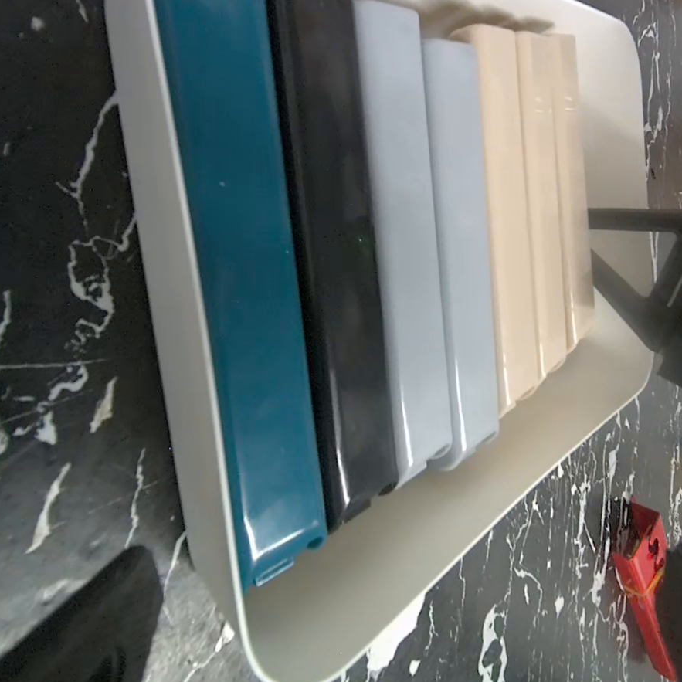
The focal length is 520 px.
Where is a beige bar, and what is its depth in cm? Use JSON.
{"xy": [518, 375], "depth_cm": 20.4}
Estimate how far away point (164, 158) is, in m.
0.102
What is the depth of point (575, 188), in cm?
23.3
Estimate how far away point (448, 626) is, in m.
0.228
